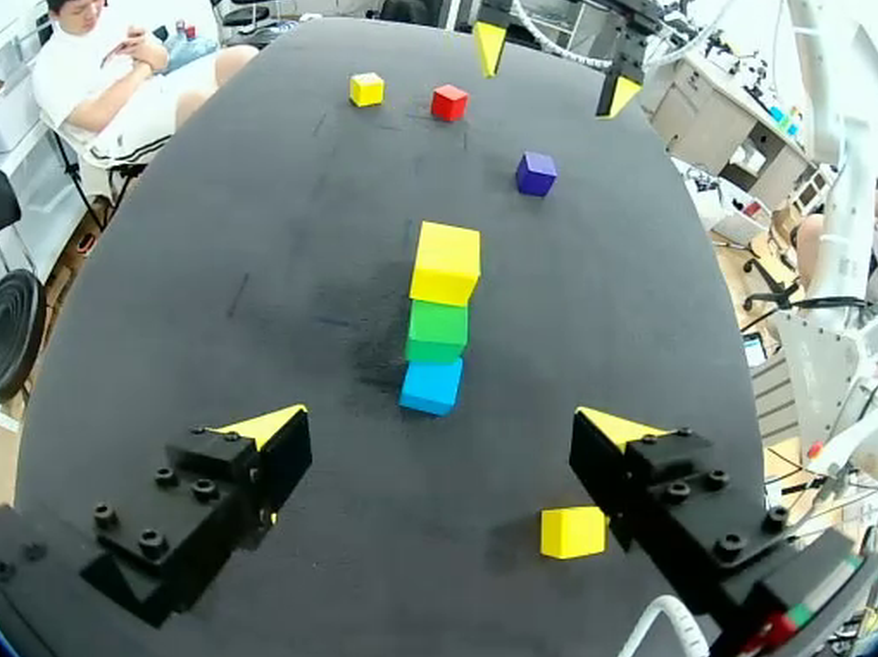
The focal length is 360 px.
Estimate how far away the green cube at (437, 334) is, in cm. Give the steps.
True size ~ 3.4 cm
Opposite edges: (435, 363), (441, 303)
Apparent size = sqrt((441 - 435)**2 + (363 - 303)**2) = 60 px
Depth = focal length * true size / apparent size = 360 * 3.4 / 60 = 20.4 cm
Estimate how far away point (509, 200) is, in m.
0.339
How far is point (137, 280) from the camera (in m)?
0.224
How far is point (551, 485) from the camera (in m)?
0.204
